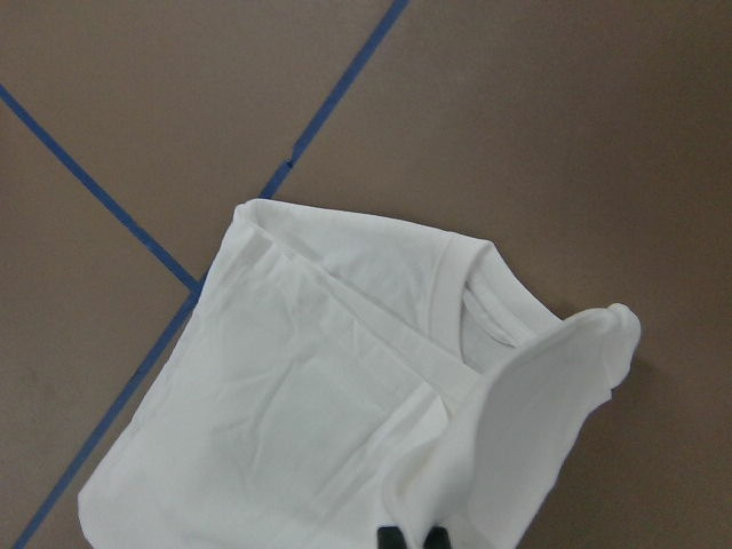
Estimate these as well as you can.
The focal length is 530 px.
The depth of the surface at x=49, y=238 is 0.48 m.
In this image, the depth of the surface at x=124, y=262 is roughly 0.45 m.
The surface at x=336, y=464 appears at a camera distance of 0.37 m.
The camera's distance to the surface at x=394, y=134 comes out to 0.37 m.
